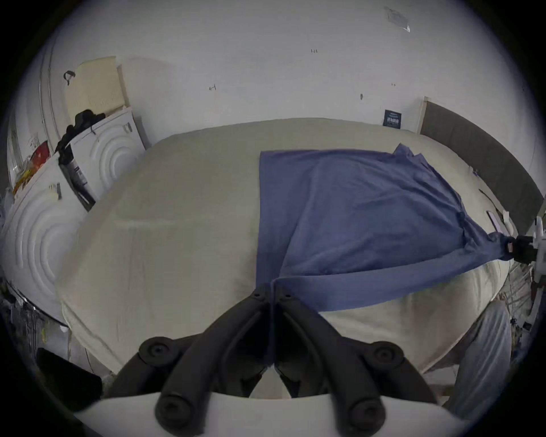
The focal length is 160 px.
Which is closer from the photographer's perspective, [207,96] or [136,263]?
[136,263]

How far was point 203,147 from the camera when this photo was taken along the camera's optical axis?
0.582 metres

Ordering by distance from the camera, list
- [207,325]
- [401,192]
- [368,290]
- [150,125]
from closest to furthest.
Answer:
[368,290], [207,325], [401,192], [150,125]

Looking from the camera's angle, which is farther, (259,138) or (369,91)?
(369,91)

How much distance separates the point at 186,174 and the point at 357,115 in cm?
113.1

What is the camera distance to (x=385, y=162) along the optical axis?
35.8 centimetres

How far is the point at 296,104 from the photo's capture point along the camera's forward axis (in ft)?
2.814

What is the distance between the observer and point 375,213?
0.252m

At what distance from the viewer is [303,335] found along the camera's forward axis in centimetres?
6.0

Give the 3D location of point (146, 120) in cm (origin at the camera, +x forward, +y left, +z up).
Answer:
(81.3, 95.9, 75.0)

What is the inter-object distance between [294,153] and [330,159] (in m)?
0.100

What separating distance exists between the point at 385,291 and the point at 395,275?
0.076 feet

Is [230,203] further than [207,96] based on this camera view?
No

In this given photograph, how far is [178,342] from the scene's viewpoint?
0.051m

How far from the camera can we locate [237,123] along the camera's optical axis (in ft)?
3.036

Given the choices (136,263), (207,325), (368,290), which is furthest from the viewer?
(136,263)

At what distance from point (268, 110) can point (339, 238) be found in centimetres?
99.2

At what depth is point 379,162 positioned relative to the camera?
35.8 centimetres

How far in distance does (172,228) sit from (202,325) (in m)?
0.201

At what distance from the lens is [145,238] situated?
27.0 centimetres

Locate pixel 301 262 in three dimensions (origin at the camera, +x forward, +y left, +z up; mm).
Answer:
(208, -37, -57)

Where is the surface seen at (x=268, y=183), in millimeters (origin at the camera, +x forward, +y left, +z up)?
(349, 10, 78)

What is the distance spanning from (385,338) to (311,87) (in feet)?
3.838
